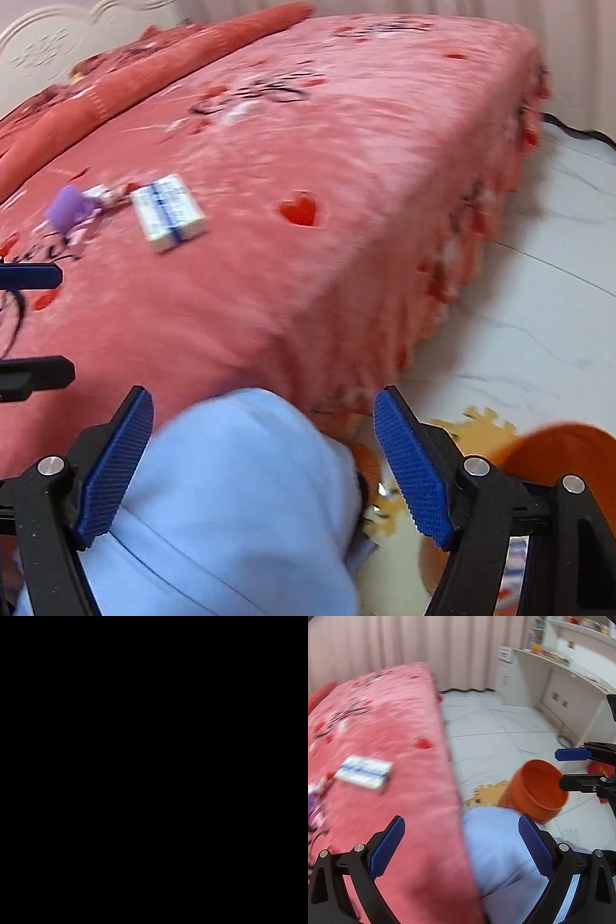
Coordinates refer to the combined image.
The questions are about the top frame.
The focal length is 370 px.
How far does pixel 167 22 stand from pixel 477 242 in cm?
238.3

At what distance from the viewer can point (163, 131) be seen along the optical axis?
2.070ft

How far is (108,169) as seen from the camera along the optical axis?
0.568 m

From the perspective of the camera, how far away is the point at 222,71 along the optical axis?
89.6cm

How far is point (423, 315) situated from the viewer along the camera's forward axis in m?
0.657

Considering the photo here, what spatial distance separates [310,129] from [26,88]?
2029 millimetres

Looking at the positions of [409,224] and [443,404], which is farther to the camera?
[443,404]

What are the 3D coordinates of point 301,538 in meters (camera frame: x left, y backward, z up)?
(-0.001, -0.205, -0.148)

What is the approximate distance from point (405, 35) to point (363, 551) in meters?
1.161

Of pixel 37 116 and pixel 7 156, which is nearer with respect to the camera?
pixel 7 156

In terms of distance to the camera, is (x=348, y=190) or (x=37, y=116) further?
(x=37, y=116)

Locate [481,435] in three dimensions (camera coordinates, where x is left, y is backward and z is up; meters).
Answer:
(-0.316, -0.583, -0.226)

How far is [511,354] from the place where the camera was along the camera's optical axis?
0.728 metres

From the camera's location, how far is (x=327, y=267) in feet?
1.121

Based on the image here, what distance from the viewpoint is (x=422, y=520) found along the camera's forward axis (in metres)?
0.078

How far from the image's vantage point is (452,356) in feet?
2.495

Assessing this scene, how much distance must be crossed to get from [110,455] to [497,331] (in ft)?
2.780
